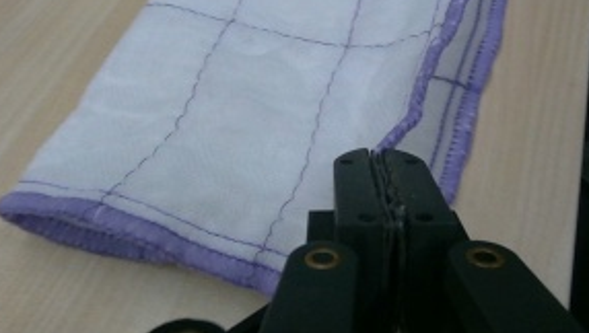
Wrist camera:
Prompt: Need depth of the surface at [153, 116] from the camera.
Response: 6.5 inches.

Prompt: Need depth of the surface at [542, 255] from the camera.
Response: 5.1 inches.

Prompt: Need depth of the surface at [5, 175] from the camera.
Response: 6.3 inches.

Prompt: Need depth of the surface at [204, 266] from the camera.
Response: 5.4 inches.

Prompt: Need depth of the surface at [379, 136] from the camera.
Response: 5.6 inches.

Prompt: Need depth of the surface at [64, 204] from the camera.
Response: 5.6 inches.

